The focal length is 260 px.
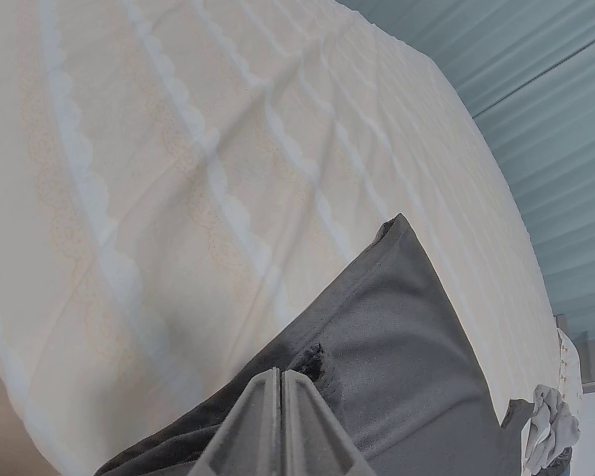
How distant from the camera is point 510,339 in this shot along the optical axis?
402mm

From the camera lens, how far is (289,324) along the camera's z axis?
157mm

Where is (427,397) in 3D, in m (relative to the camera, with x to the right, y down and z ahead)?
(0.120, 0.143, 0.198)

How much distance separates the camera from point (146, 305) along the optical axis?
113mm

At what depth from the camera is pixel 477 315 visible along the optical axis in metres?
0.325

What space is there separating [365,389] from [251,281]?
11.3 cm

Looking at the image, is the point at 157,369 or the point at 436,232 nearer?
the point at 157,369

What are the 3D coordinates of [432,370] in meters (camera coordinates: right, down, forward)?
(0.130, 0.124, 0.213)

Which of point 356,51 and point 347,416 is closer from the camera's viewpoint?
point 347,416

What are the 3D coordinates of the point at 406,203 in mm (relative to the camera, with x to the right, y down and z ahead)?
(128, -41, 293)

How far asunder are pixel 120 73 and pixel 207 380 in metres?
0.208

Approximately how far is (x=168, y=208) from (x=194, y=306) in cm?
5.6

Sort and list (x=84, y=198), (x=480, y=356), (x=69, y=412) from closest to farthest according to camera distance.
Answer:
(x=69, y=412) → (x=84, y=198) → (x=480, y=356)

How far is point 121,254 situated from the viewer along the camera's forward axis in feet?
0.362

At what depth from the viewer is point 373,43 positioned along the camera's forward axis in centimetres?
51.1

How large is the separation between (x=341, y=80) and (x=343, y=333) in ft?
1.024

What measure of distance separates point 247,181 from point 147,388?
0.454 ft

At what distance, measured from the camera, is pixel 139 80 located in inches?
5.85

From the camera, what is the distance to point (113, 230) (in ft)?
0.374

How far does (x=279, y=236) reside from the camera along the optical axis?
17.4 centimetres

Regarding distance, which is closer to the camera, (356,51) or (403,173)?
(403,173)

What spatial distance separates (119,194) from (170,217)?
3.2 centimetres

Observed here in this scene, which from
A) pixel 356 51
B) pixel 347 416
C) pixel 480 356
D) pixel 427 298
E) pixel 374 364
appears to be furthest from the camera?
pixel 356 51
